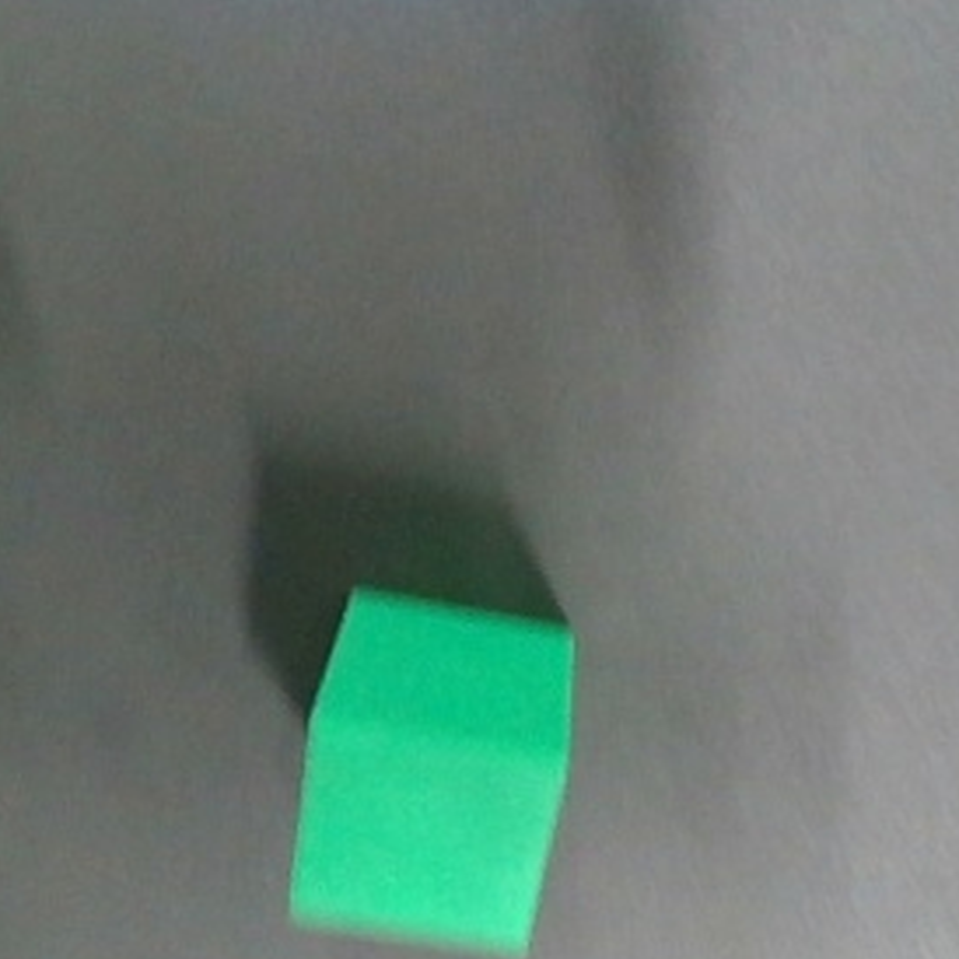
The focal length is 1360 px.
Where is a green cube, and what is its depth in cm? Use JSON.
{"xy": [439, 719], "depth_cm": 18.2}
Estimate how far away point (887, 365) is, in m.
0.186
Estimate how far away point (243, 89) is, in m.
0.168
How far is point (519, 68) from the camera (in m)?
0.167
